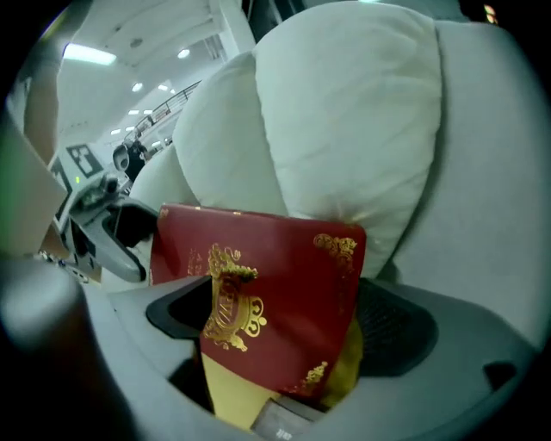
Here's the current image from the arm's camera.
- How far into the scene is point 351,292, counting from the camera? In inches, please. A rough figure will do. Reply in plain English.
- From where the picture was taken, point 351,292 is about 3 inches away.
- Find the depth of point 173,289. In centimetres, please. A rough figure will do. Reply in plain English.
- The camera is separated from point 173,289 by 7 centimetres.
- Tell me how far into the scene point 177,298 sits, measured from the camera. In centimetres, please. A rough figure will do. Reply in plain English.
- In this image, the depth of point 177,298 is roughly 7 centimetres.
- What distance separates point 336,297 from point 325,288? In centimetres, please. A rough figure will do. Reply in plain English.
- Measured point to point, point 336,297 and point 325,288 are 1 centimetre apart.
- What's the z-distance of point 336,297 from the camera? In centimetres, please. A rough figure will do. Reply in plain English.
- Looking through the camera, point 336,297 is about 9 centimetres away.
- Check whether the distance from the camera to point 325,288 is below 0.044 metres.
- Nope.
